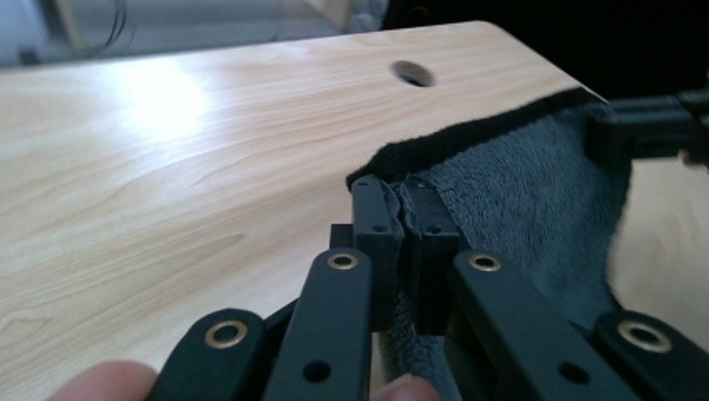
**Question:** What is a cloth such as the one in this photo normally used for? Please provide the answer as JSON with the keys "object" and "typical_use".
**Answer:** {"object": "cloth", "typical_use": "wiping, cleaning or drying surfaces and objects"}

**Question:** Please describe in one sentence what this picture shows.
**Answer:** A dark gripper holds the edge of a dark grey, black-edged cloth above a light wood-grain table, while another dark gripper holds the cloth at the right.

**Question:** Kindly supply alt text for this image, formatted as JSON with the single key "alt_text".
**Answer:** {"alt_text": "Close view of black gripper jaws pinching a dark grey fabric over a pale wooden tabletop, with fingertips visible at the bottom edge."}

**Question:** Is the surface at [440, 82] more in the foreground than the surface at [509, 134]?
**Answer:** No.

